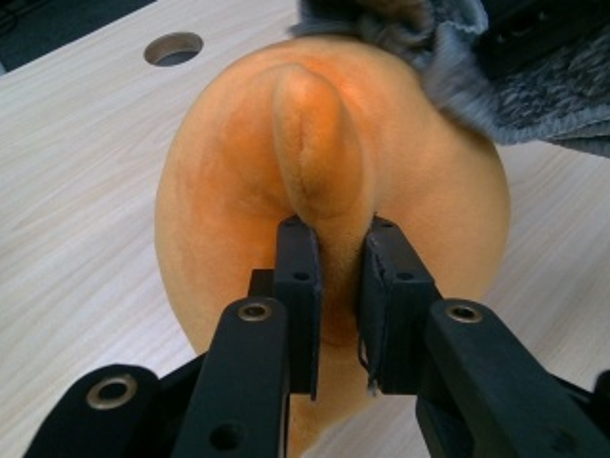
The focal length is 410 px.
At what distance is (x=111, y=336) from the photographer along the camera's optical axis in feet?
0.647

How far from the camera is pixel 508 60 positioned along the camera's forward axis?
0.118 m

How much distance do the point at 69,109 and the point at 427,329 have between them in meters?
0.321

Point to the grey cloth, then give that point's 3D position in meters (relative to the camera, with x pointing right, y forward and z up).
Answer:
[582,77], at (0.077, 0.114, 0.042)

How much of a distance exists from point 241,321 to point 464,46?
10.1 centimetres

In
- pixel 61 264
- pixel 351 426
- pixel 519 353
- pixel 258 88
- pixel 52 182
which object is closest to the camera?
pixel 519 353

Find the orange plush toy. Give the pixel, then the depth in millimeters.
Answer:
[315,163], 87 millimeters

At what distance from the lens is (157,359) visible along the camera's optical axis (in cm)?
19.0

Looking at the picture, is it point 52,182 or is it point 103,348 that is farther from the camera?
point 52,182

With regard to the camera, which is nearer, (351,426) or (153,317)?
(351,426)

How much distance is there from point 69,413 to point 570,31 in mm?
136

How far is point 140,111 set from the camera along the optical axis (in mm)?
295

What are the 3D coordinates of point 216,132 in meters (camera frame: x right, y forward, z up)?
(-0.021, 0.097, 0.023)

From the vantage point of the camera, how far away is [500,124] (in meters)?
0.112

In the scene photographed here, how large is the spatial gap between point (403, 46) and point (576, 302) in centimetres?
14.8

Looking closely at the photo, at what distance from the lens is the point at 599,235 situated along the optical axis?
0.694 feet

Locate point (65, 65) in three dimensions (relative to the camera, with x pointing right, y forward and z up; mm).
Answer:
(-199, 337, 136)

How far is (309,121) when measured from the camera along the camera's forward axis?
0.086m

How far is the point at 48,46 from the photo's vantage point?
5.107 ft
